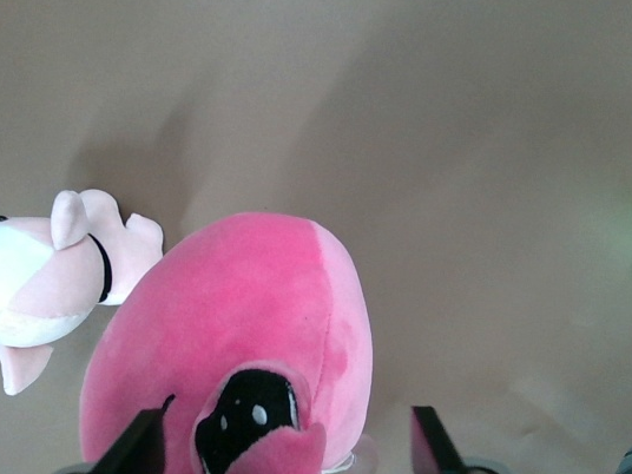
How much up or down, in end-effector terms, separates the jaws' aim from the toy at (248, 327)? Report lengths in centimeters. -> 3.1 cm up in the tool frame.
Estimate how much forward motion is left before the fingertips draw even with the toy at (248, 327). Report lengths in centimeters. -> 0.8 cm in the pointing direction.
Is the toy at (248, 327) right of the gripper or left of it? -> Left, judging by the image.
